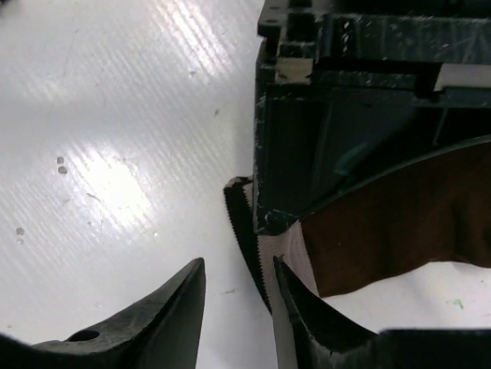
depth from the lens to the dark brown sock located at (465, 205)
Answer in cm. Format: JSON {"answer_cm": 19.3}
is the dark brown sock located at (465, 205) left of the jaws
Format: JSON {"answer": false}
